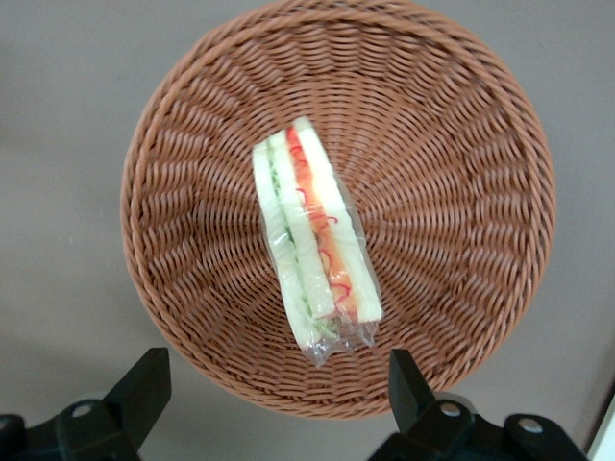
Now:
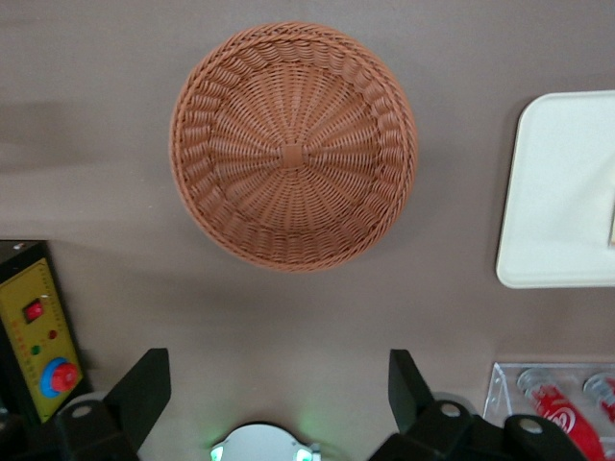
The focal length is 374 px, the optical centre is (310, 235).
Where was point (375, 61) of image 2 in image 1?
[525, 105]
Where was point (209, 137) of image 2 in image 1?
[203, 157]
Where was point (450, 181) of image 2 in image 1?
[551, 319]
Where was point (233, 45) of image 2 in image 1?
[291, 12]
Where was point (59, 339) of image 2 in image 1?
out of view
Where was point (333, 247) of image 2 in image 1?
[359, 385]
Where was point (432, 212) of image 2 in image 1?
[513, 358]
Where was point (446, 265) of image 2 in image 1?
hidden
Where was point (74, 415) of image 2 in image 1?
on the gripper
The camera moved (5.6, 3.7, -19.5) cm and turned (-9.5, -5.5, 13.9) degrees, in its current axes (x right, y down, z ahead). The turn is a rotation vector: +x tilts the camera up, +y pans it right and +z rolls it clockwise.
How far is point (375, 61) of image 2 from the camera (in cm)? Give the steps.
Same point in image 1: (525, 105)
Lens distortion: small
Without the rotation = (525, 105) rotated by (9.5, 5.5, -13.9) degrees = (546, -42)
Shift in x = 546 - 375 = 171 px
Pixels from centre = 546 - 310 = 236 px
Depth = (focal length * move right - pixels from centre * move ahead) / shift = (374 * 5.6 - 236 * (-19.5)) / 171 = (2094.4 - (-4602)) / 171 = 6696.4 / 171 = 39.2 cm
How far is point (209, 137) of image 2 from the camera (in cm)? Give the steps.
Same point in image 1: (203, 157)
Lens distortion: small
Without the rotation = (203, 157) rotated by (9.5, 5.5, -13.9) degrees = (214, 118)
Shift in y = 118 - 137 = -19 px
Pixels from centre = 118 - 235 = -117 px
Depth = (focal length * move down - pixels from centre * move ahead) / shift = (374 * 3.7 - (-117) * (-19.5)) / (-19) = (1383.8 - 2281.5) / (-19) = -897.7 / (-19) = 47.2 cm
